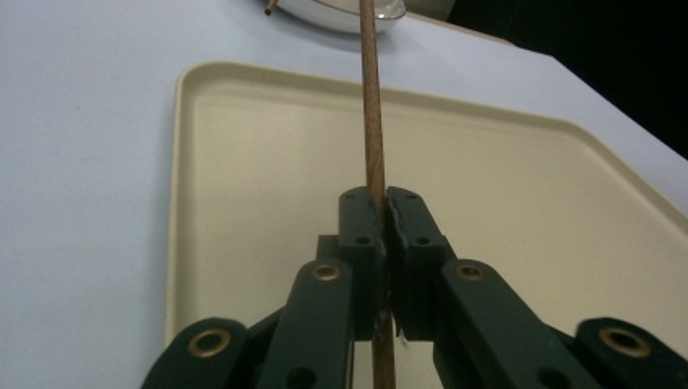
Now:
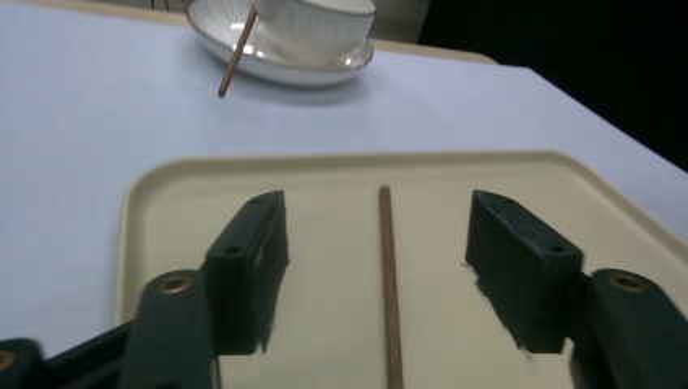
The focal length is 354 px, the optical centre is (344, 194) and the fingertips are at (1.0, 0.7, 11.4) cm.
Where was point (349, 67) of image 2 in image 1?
[383, 16]
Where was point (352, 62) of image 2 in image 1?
[385, 16]
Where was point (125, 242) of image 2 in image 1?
[179, 120]
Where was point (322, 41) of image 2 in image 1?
out of view
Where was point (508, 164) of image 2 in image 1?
[523, 124]
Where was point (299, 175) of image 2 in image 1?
[332, 98]
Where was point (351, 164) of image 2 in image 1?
[379, 96]
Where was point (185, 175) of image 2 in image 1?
[229, 78]
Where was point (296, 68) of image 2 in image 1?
[334, 8]
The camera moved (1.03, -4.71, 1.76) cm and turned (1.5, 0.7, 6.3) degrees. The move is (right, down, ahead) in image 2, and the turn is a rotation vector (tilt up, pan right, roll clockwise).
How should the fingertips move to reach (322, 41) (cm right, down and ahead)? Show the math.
Match in image 1: out of view, so can't triangulate
Depth by eye ≈ 31.0 cm
Right of the camera ≈ -2.0 cm
Down from the camera ≈ -13.6 cm
Offset = (right, down, depth) - fingertips = (-2.0, -13.6, 31.0) - (1.0, 0.7, 11.4) = (-3.0, -14.3, 19.6) cm
Would closing now pinch that exact spot? no
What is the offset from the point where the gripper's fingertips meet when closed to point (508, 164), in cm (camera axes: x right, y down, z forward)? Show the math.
Match in image 1: (523, 124)
Lens distortion: small
With the camera's turn undone = (523, 124) rotated by (-1.5, -0.7, -6.3) degrees = (509, 115)
Disparity in y = 115 - 164 = -49 px
Pixels from centre = 115 - 194 = -79 px
Depth = (focal length * move down - pixels from centre * move ahead) / disparity = (354 * (-4.71) - (-79) * 1.76) / (-49) = (-1667.34 - (-139.04)) / (-49) = -1528.3 / (-49) = 31.2 cm
Right of the camera ≈ 14.6 cm
Down from the camera ≈ -2.7 cm
Offset = (right, down, depth) - fingertips = (14.6, -2.7, 31.2) - (1.0, 0.7, 11.4) = (13.6, -3.4, 19.8) cm
Would closing now pinch that exact spot? no
